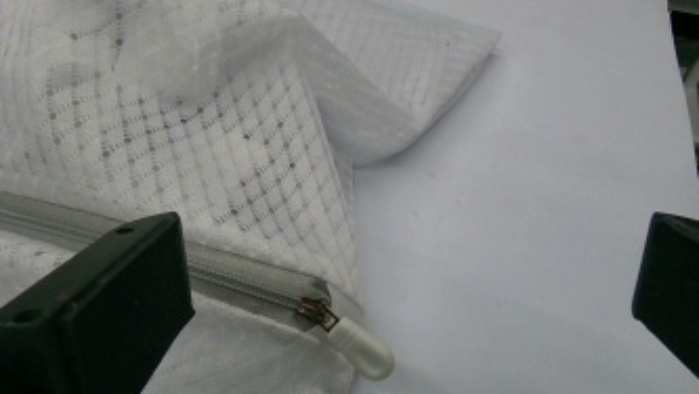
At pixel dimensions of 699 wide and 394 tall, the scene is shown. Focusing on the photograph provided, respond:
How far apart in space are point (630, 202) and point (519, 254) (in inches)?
2.56

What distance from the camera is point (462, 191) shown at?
0.677 ft

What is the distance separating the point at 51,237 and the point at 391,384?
13.6cm

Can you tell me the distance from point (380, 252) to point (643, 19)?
0.998 feet

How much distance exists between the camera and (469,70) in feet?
0.916

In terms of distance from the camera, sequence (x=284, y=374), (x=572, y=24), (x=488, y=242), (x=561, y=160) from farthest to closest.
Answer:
(x=572, y=24) > (x=561, y=160) > (x=488, y=242) > (x=284, y=374)

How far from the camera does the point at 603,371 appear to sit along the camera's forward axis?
0.476 ft

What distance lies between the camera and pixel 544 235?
0.611 feet

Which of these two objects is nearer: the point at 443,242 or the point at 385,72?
the point at 443,242

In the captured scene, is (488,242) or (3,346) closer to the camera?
(3,346)

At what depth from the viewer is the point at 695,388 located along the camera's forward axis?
0.141m

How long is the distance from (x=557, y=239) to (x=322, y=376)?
0.110 meters

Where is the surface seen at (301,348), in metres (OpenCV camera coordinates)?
(-0.015, 0.049, 0.146)

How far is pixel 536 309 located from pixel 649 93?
0.587ft

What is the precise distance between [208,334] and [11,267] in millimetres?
83

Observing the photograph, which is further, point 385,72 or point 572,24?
point 572,24

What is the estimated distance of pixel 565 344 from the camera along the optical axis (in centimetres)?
15.2

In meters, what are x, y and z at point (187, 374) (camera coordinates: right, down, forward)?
(-0.051, 0.056, 0.143)

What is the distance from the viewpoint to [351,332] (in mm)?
143

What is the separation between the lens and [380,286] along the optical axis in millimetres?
168

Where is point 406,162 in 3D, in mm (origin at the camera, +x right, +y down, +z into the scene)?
(28, -17, 221)

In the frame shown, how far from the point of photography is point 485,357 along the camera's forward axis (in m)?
0.149

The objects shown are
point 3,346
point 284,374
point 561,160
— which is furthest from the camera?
point 561,160
